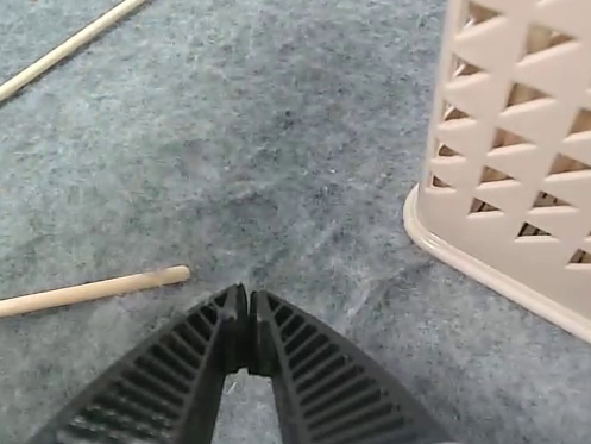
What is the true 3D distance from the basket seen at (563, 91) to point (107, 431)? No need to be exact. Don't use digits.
eleven centimetres
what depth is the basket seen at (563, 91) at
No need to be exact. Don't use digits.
twelve centimetres
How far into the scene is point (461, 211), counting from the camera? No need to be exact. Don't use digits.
eighteen centimetres
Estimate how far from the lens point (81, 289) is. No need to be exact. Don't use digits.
nineteen centimetres
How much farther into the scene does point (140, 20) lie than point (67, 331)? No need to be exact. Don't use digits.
eight centimetres
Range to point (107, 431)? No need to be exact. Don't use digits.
eight centimetres
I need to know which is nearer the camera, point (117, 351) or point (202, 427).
point (202, 427)
